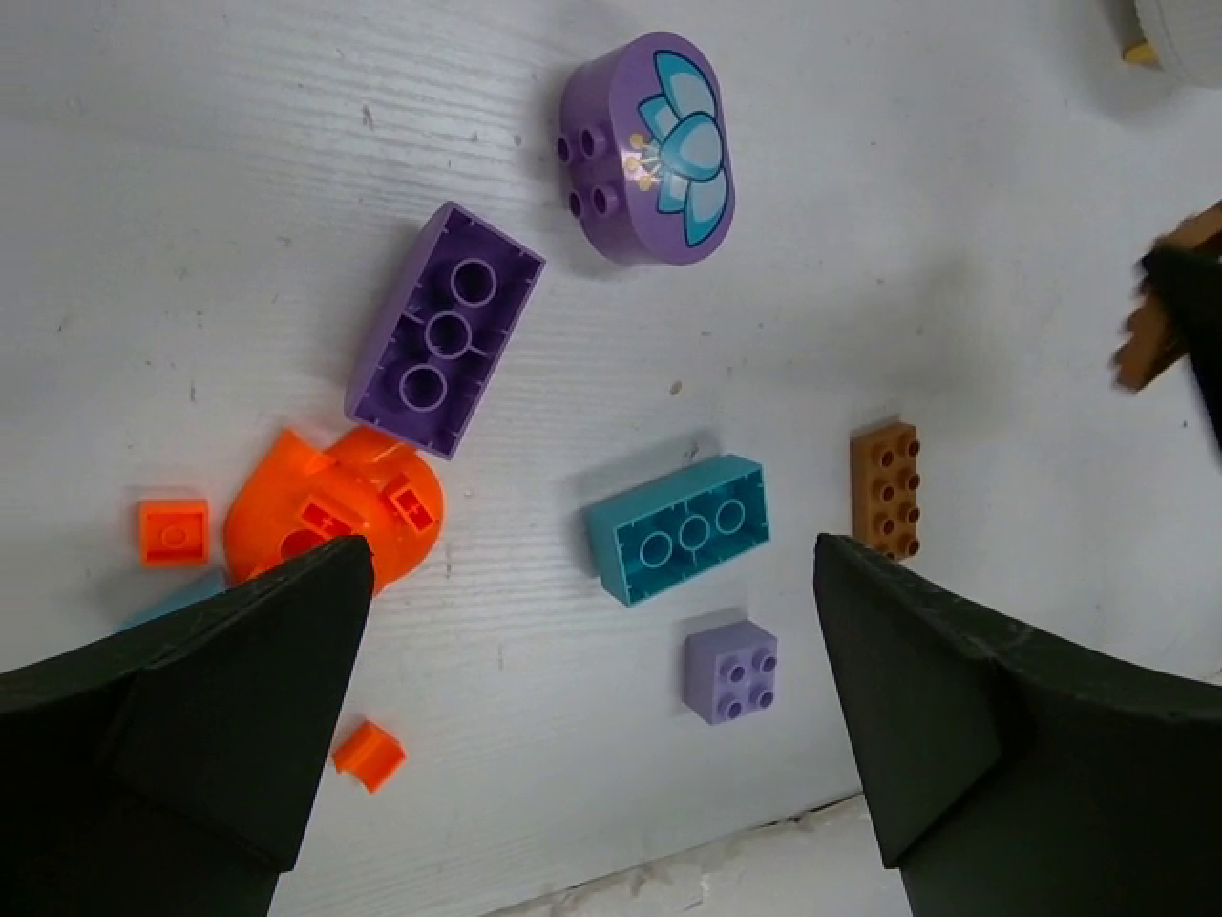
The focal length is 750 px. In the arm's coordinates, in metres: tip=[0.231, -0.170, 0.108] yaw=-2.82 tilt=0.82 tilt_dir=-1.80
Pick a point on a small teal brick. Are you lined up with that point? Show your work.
Small teal brick: pixel (659, 533)
Where the gripper would land, going straight down: (442, 461)
Gap right in the image ≈ 0.067 m
Gap up in the image ≈ -0.029 m
Image right, in the arm's axes = (cos(yaw), sin(yaw)) = (cos(-2.82), sin(-2.82)) = (-0.949, -0.316)
Image up, in the arm's axes = (-sin(yaw), cos(yaw)) = (0.316, -0.949)
Move = gap right * image right + gap up * image up = 0.067 * (-0.949, -0.316) + (-0.029) * (0.316, -0.949) = (-0.073, 0.006) m
Goal = tip + move = (0.231, -0.170) + (-0.073, 0.006) = (0.158, -0.164) m
Length of the move = sqrt((-0.073)^2 + 0.006^2) = 0.073 m
Lined up (within 0.02 m)? 0.073 >= 0.02, so no
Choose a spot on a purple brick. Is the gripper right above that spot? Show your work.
Purple brick: pixel (434, 344)
Where the gripper would land, going straight down: (442, 461)
Gap right in the image ≈ -0.007 m
Gap up in the image ≈ 0.037 m
Image right, in the arm's axes = (cos(yaw), sin(yaw)) = (cos(-2.82), sin(-2.82)) = (-0.949, -0.316)
Image up, in the arm's axes = (-sin(yaw), cos(yaw)) = (0.316, -0.949)
Move = gap right * image right + gap up * image up = -0.007 * (-0.949, -0.316) + 0.037 * (0.316, -0.949) = (0.018, -0.033) m
Goal = tip + move = (0.231, -0.170) + (0.018, -0.033) = (0.249, -0.203) m
Length of the move = sqrt(0.018^2 + (-0.033)^2) = 0.038 m
Lined up (within 0.02 m)? 0.038 >= 0.02, so no
